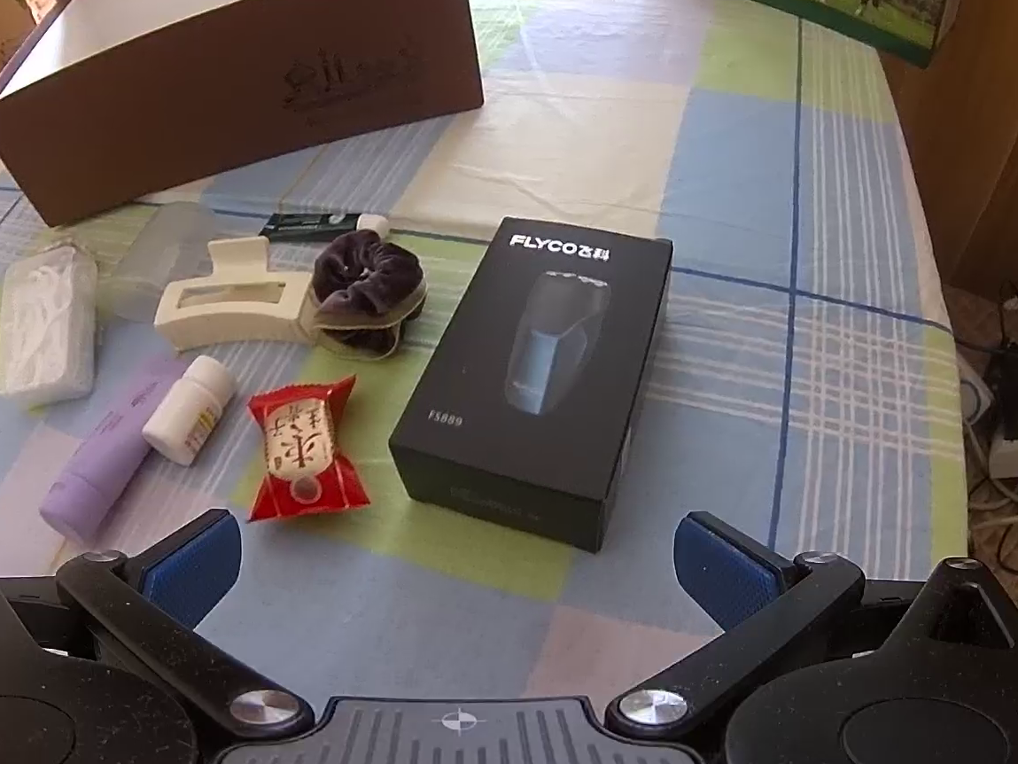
**Question:** In the real world, how wide is the black FLYCO carton?
**Answer:** About 7.8 cm.

**Question:** How far from the camera would you say the black FLYCO carton is?
**Answer:** The camera is 23.0 cm from the black FLYCO carton.

